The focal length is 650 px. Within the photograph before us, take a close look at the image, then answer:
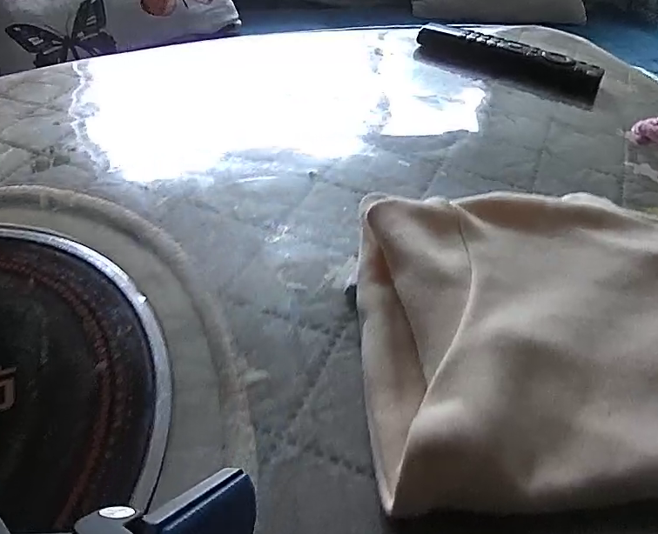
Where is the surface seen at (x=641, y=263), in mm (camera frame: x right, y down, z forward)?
(138, -3, 262)

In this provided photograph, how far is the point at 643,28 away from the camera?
193.6 centimetres

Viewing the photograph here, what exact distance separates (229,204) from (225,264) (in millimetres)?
52

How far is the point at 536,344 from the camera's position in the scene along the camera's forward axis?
22.1cm

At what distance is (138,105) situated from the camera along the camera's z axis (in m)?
0.430

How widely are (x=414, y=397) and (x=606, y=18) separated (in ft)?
7.142

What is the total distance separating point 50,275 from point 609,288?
0.254 m

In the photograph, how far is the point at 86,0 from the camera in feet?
4.228

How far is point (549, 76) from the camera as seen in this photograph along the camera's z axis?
0.514m

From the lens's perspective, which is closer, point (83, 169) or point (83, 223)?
point (83, 223)

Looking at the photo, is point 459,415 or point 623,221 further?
point 623,221

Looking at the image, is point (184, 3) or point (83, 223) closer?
point (83, 223)

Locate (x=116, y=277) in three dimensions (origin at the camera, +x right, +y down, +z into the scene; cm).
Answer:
(-9.9, 0.4, 28.7)

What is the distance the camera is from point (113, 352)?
9.94 inches

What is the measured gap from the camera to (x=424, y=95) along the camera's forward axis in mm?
465

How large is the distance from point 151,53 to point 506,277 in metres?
0.385

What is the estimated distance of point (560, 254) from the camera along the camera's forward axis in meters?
0.269

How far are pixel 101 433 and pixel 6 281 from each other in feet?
0.361

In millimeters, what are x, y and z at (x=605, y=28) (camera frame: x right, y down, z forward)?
(876, -815, 1895)

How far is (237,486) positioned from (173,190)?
240 millimetres

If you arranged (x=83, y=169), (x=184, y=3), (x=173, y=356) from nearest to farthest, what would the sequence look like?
1. (x=173, y=356)
2. (x=83, y=169)
3. (x=184, y=3)

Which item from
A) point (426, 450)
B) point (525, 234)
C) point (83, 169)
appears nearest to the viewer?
point (426, 450)

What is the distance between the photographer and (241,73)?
48.0cm
